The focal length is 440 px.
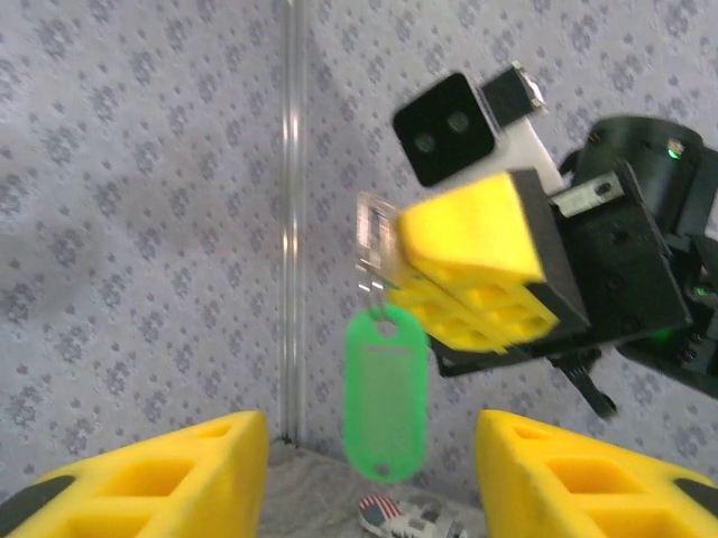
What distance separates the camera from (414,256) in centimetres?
11.7

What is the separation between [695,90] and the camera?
0.58 meters

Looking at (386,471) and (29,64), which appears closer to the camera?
(386,471)

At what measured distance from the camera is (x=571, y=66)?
0.66m

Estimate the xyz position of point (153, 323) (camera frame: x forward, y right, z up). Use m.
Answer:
(0.687, -0.331, -0.084)

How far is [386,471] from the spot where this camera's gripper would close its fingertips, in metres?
0.02

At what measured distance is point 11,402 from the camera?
20.81 inches

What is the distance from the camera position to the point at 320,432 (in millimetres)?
960

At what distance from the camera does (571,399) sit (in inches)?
27.40

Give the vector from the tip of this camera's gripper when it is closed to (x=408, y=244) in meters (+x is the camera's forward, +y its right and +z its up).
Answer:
(0.024, 0.010, 0.042)

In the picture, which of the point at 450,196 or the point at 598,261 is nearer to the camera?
the point at 450,196

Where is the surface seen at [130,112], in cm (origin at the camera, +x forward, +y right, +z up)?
(63.2, -33.9, 22.8)

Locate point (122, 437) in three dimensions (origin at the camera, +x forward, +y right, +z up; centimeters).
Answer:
(65.4, -36.3, -25.2)

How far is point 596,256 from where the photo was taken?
160 millimetres

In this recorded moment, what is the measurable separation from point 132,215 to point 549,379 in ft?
2.28

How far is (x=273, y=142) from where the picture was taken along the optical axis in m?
0.89

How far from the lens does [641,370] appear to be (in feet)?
2.11

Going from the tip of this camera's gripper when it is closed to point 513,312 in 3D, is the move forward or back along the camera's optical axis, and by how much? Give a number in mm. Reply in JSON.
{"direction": "forward", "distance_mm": 43}

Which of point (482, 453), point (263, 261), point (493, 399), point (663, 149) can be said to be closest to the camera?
point (482, 453)

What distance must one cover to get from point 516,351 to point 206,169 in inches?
27.92

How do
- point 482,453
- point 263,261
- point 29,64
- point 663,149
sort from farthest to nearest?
1. point 263,261
2. point 29,64
3. point 663,149
4. point 482,453

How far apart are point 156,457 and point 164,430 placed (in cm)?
74.5

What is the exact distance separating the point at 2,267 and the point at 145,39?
37.6 centimetres

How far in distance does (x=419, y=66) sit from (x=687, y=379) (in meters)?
0.69

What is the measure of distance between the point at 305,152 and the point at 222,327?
0.39 m

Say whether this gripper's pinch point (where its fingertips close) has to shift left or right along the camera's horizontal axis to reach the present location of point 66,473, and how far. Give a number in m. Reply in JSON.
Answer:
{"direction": "left", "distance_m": 0.047}
